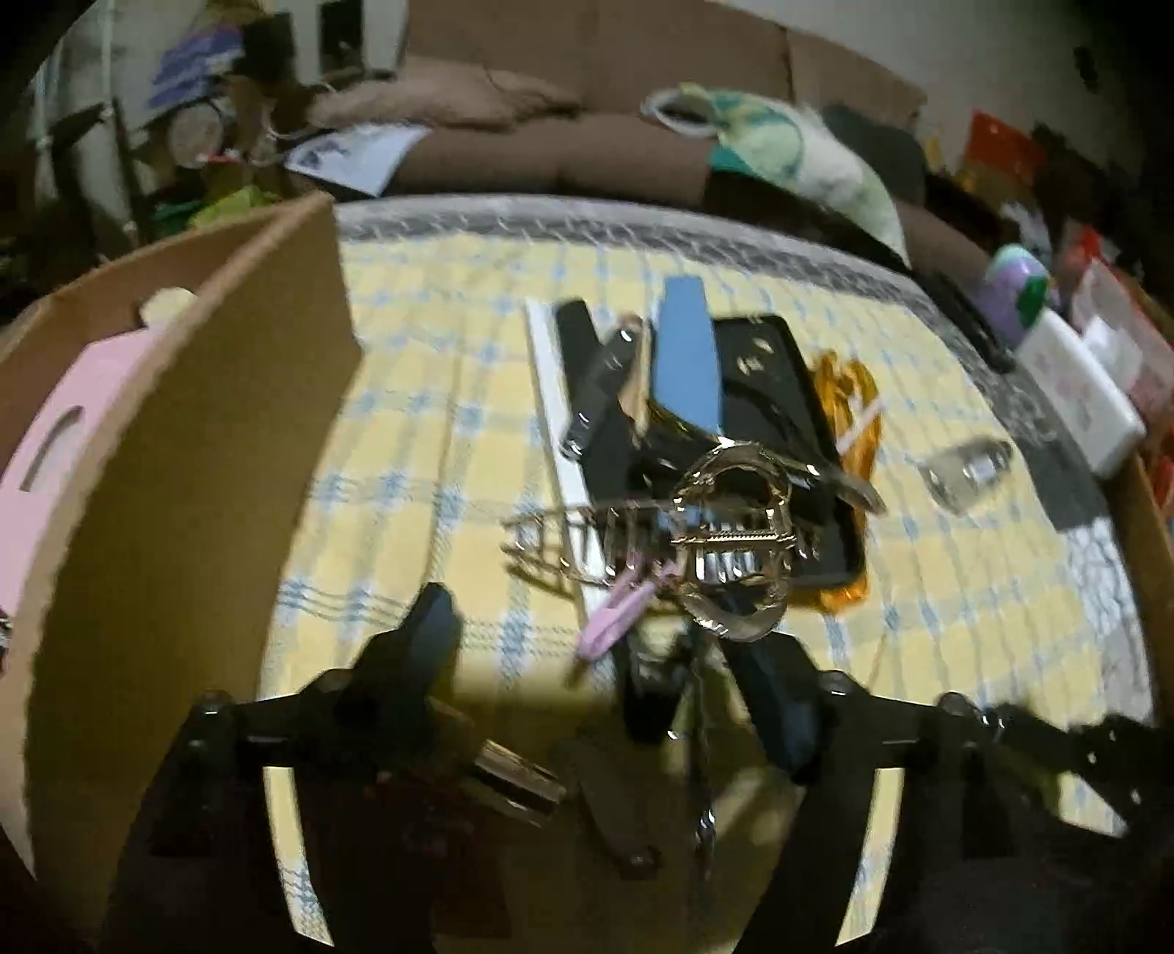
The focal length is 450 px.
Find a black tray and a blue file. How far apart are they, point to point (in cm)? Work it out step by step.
Black tray: pixel (778, 412), depth ≈ 18.0 cm
Blue file: pixel (687, 360), depth ≈ 19.1 cm
Difference in the image plane ≈ 4.5 cm
Depth difference = 19.1 - 18.0 = 1.1 cm
Distance = √(difference in the image plane² + depth difference²) = √(4.5² + 1.1²) = 4.6 cm
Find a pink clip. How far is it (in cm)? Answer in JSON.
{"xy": [613, 628], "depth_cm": 12.3}
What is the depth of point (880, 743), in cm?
5.5
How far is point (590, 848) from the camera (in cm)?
9.3
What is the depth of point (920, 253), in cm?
78.1
